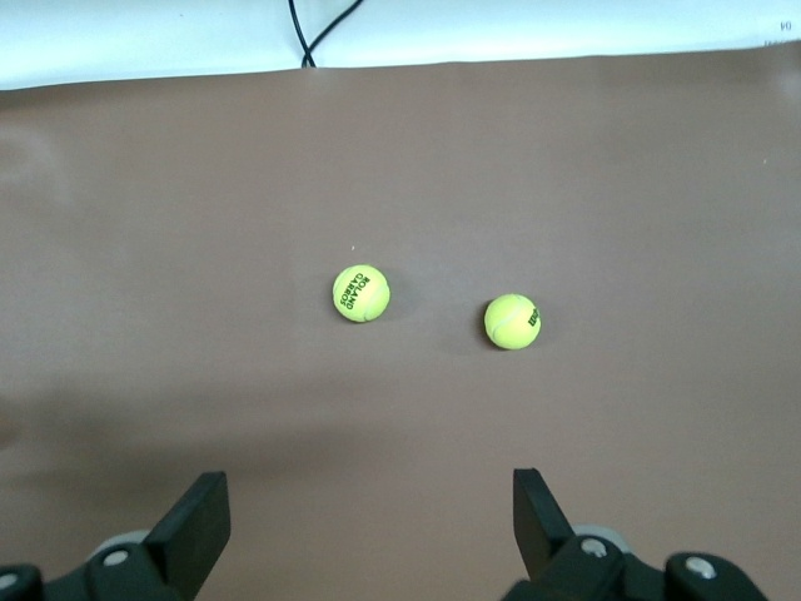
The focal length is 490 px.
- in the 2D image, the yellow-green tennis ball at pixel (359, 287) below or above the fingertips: above
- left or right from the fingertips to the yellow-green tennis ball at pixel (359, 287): left
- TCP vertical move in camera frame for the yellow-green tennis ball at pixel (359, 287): up
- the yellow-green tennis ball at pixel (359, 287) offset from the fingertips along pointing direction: 41 centimetres
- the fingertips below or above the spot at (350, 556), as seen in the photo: above
